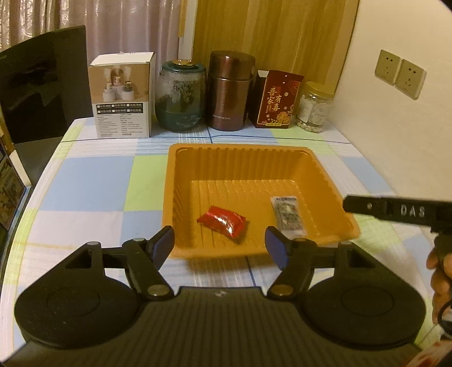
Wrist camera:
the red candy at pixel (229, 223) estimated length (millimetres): 58
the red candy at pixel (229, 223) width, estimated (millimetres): 34
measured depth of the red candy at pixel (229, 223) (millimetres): 289
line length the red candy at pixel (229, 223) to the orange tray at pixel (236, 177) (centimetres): 13
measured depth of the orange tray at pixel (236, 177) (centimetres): 40
